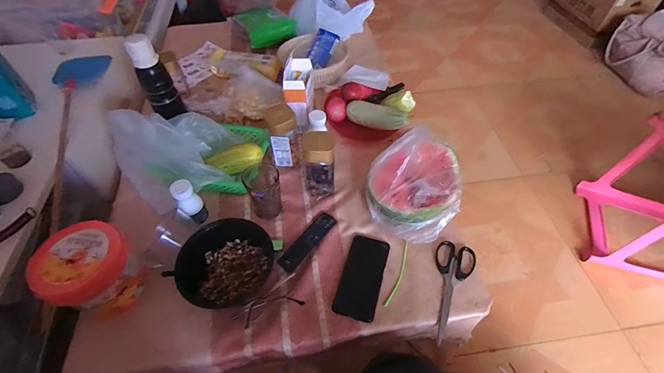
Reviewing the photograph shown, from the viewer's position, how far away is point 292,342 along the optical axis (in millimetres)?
576

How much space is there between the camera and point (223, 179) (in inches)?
28.18

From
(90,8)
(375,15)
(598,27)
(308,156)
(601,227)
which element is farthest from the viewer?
(375,15)

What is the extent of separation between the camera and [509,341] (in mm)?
993

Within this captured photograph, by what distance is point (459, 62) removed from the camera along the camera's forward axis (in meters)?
1.83

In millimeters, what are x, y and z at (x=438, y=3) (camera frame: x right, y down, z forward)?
(757, -1297, 2406)

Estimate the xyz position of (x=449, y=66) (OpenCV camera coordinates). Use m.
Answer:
(0.625, -0.636, 1.802)

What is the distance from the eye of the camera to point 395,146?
0.67 m

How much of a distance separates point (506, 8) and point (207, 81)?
221.5 cm

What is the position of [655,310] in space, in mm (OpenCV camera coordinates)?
(989, 380, 1038)

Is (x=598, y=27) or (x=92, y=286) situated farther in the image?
(x=598, y=27)

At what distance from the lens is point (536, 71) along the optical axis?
5.672 ft

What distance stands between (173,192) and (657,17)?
2225 millimetres

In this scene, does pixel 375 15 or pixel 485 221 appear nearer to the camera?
pixel 485 221

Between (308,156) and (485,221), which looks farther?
(485,221)

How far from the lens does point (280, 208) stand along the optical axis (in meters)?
0.73

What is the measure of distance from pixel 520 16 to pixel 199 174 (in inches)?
97.16

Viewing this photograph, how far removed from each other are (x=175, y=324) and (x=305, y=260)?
0.836 feet

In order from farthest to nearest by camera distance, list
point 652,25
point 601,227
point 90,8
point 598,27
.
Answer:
point 598,27 > point 652,25 > point 601,227 > point 90,8

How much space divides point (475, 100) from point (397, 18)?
3.375ft

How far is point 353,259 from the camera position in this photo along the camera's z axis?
649mm

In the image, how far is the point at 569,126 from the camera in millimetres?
1342

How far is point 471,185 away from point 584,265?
45.8cm
